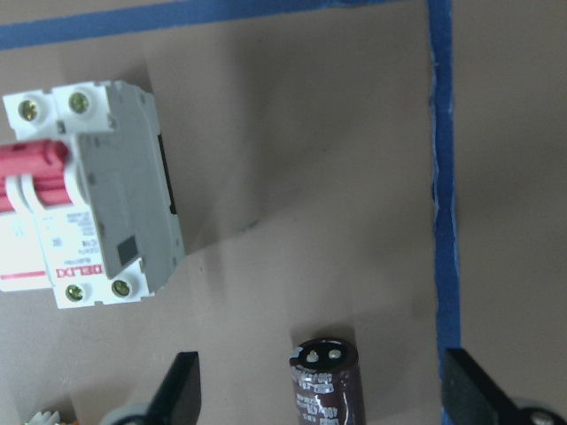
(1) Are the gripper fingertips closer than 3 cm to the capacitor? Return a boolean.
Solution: True
